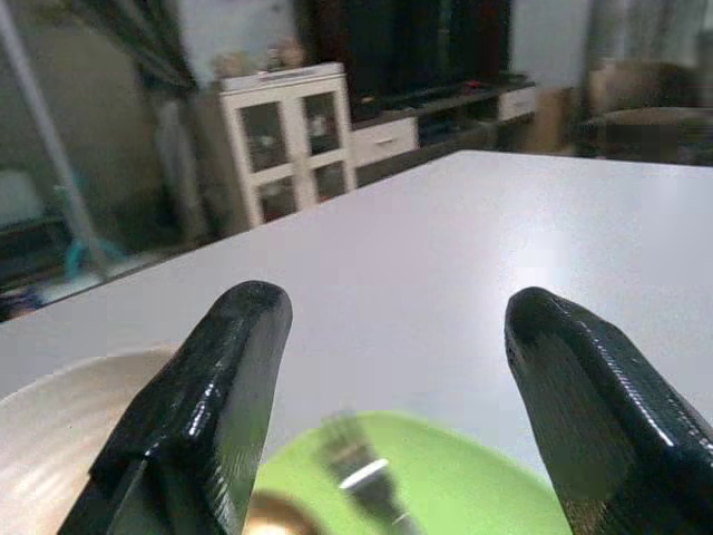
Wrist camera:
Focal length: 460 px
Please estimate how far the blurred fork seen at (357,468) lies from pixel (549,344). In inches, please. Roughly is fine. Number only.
8

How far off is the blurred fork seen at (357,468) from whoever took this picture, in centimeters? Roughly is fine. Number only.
25

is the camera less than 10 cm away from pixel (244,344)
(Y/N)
Y

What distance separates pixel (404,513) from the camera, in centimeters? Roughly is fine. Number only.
23

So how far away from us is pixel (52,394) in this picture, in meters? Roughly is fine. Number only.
0.31

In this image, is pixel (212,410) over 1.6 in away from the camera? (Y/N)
Y

